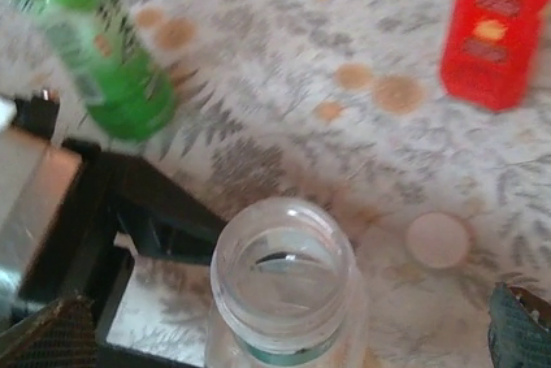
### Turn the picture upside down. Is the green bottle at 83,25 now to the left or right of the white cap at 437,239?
Right.

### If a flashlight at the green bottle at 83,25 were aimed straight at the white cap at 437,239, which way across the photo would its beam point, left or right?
Right.

